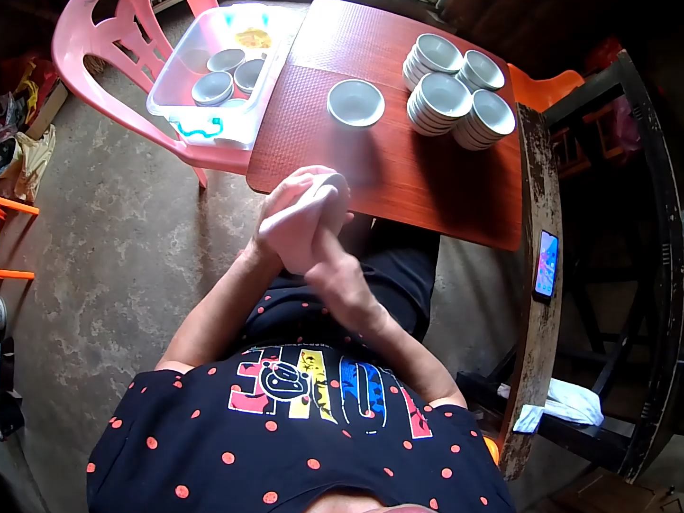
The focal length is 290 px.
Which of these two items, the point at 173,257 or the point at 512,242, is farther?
the point at 173,257

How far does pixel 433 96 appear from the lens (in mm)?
433

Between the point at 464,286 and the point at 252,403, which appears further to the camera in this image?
the point at 464,286

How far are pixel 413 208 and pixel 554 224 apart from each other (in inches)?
17.97

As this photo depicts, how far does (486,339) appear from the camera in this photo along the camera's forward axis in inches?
42.58

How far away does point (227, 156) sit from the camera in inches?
23.95

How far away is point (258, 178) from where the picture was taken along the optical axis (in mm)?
479

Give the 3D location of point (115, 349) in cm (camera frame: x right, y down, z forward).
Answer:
(-90.0, 38.1, 86.0)

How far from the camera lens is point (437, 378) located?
1.230ft

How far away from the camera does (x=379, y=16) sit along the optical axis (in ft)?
1.800

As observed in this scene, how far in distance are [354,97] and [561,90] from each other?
1.107 metres

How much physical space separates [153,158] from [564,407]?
1645 millimetres

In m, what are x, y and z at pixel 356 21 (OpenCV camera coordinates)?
(0.038, -0.576, 0.543)

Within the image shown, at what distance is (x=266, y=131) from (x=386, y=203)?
0.853 ft

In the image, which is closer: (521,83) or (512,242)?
(512,242)

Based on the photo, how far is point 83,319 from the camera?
2.728 ft

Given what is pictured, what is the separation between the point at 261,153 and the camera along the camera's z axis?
48.5cm

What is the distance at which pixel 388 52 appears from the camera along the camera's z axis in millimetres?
549

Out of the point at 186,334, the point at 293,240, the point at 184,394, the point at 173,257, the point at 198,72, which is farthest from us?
the point at 173,257

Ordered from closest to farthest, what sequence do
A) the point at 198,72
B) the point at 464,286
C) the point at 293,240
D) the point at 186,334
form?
the point at 293,240 → the point at 186,334 → the point at 198,72 → the point at 464,286

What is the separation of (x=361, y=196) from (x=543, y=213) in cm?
50.8

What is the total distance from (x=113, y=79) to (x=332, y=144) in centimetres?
137.4

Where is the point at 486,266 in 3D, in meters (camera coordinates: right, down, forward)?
(0.626, 0.046, 1.157)
